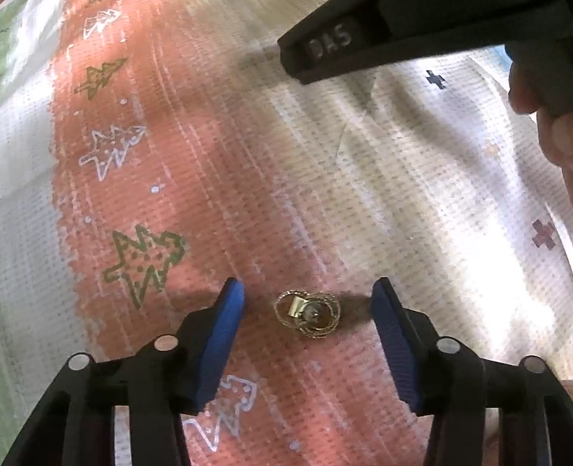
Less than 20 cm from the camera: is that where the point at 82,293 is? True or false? true
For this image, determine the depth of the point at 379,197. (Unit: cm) 13.5 cm
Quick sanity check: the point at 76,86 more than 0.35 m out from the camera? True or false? false
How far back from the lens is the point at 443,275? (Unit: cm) 12.5 cm
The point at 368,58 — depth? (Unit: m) 0.059 m
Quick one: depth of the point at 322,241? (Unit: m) 0.129 m
